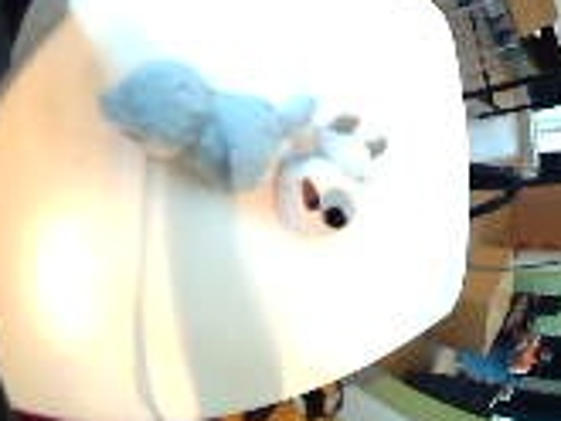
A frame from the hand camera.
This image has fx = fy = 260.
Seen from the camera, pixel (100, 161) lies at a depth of 19.9 centimetres.
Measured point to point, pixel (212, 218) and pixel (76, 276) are 14.6 centimetres apart.
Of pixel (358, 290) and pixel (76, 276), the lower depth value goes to pixel (76, 276).
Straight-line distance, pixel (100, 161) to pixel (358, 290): 35.9 centimetres.
